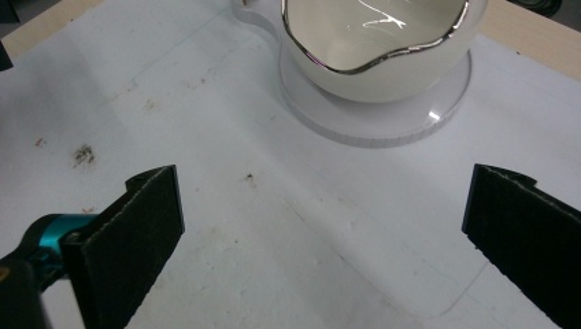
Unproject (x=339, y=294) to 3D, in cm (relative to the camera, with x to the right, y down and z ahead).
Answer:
(3.3, 8.8, 20.0)

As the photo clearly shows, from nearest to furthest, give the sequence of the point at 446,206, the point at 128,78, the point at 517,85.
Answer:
the point at 446,206 < the point at 517,85 < the point at 128,78

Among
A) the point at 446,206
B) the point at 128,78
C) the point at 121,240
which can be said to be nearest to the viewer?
the point at 121,240

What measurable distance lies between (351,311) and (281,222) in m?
0.076

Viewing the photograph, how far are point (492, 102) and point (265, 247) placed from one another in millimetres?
220

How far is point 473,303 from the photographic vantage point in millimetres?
189

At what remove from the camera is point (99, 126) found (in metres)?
0.280

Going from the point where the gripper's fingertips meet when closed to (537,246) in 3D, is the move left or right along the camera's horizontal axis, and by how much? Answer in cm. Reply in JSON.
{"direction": "right", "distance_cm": 5.0}

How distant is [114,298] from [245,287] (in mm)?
157

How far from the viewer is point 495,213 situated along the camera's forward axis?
0.082 metres

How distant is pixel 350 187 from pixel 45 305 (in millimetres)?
241

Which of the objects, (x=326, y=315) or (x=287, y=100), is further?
(x=287, y=100)

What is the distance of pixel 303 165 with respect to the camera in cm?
24.1

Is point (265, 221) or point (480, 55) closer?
point (265, 221)

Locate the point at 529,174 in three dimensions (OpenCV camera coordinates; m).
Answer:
(0.177, 0.008, 0.219)

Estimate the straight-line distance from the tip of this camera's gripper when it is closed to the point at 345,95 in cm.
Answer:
11.5

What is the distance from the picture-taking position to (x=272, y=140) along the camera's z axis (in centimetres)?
25.4

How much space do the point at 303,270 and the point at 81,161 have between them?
219mm

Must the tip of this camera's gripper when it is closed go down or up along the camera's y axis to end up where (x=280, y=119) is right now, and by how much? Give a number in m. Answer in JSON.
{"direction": "up", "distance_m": 0.045}

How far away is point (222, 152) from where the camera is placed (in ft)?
0.834

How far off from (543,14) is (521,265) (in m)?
1.464

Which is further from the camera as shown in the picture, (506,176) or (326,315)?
(326,315)

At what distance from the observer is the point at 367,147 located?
0.241m

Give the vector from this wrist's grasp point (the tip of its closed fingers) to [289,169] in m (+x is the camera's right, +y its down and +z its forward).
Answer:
(-0.009, -0.002, 0.129)

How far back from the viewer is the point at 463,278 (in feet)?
0.642

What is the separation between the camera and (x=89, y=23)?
0.345 m

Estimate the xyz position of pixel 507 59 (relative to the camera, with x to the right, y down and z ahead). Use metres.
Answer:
(0.193, -0.093, 0.262)
